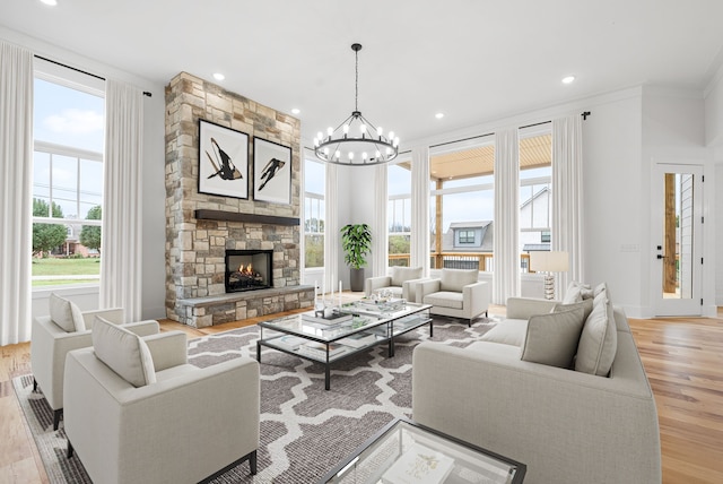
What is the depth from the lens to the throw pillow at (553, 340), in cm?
154.1
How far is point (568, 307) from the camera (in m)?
1.745
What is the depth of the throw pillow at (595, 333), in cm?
140.8
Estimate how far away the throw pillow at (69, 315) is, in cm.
216.0
